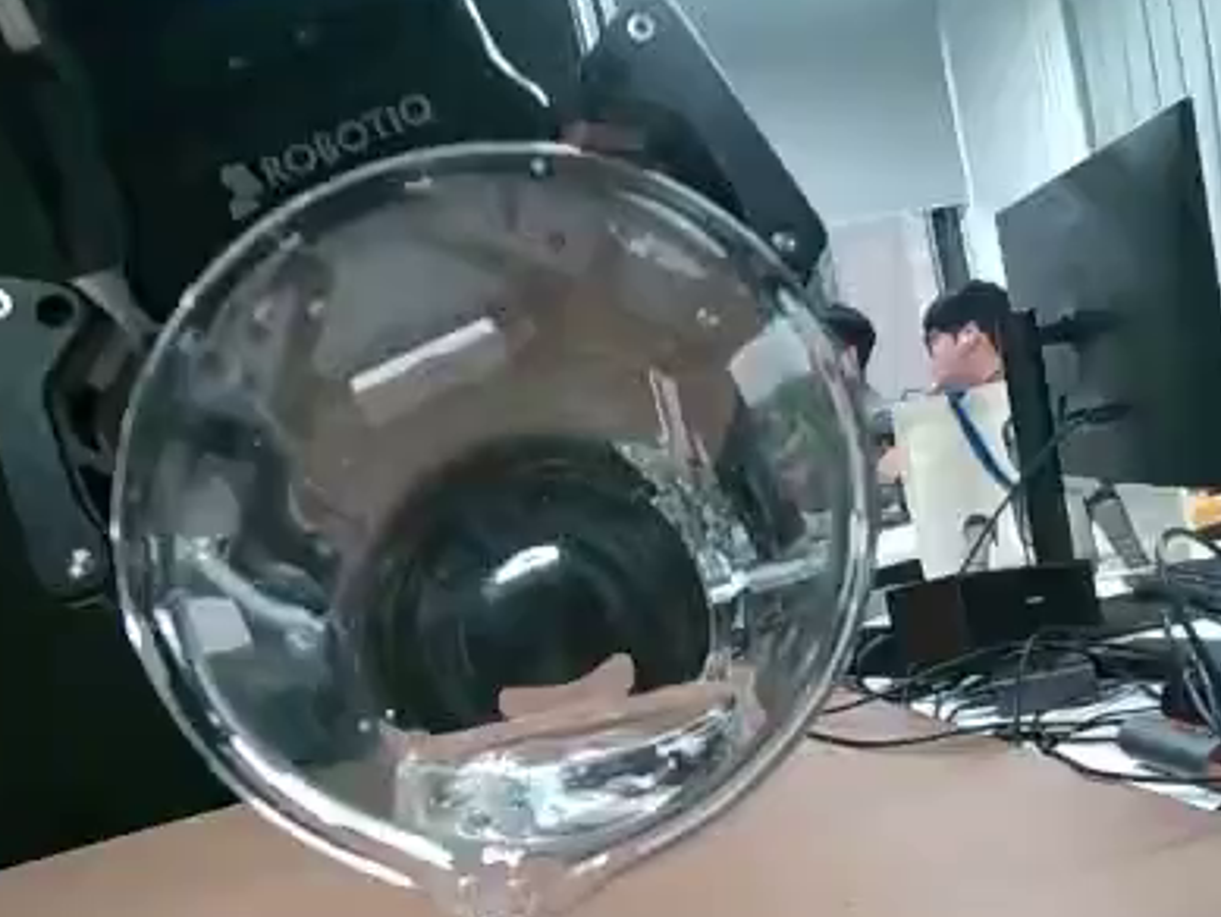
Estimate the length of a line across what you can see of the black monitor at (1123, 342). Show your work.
Actual span ≈ 31.9 cm
Opposite edges: (1092, 155), (1147, 486)
Apparent span = √((1147 − 1092)² + (486 − 155)²) = 336 px
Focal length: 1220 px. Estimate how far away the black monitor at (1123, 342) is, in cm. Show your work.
Depth = focal length × actual span / apparent span = 1220 × 31.9 / 336 = 115.8 cm
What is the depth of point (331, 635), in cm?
18.8
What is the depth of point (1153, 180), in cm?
104.2
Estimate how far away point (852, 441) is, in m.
0.177
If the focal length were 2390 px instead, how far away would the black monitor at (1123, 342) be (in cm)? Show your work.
Depth = focal length × actual span / apparent span = 2390 × 31.9 / 336 = 226.9 cm
